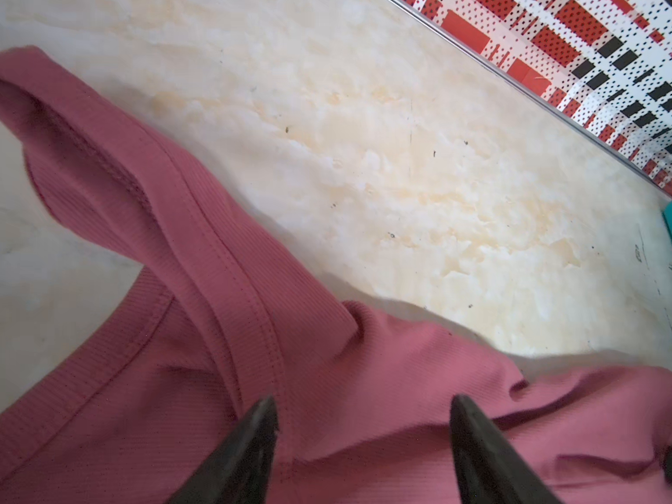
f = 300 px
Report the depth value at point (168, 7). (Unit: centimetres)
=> 20.5 cm
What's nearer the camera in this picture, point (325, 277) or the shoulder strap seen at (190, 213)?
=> The shoulder strap seen at (190, 213)
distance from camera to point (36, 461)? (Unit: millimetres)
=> 119 mm
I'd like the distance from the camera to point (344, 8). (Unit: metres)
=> 0.277 m
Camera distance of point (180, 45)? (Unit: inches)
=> 7.8 in
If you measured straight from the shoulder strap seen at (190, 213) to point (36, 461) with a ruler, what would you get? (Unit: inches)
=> 4.0 in
